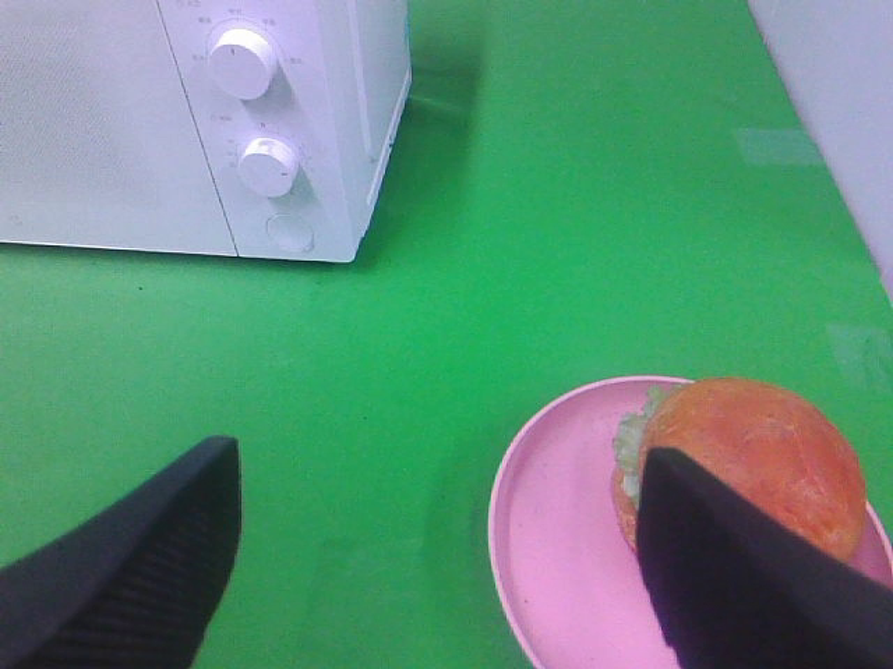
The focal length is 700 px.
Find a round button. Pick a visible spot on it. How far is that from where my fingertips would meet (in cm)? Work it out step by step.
Where the fingertips would meet: at (449, 490), depth ≈ 12.0 cm
Round button: at (243, 63), depth ≈ 40.4 cm
Ahead = object depth - fingertip depth = 40.4 - 12.0 = 28.4 cm
Right of the fingertips ≈ -11.8 cm
Down from the fingertips ≈ -17.3 cm
Distance = √(ahead² + right² + down²) = √(28.4² + (-11.8)² + (-17.3)²) = 35.3 cm
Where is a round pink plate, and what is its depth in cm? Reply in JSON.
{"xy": [565, 567], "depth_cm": 38.5}
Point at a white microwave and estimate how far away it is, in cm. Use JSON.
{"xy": [177, 126], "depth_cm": 45.9}
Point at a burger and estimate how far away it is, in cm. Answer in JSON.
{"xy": [748, 431], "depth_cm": 31.1}
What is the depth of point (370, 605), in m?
0.38
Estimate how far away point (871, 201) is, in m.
0.58
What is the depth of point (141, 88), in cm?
44.1
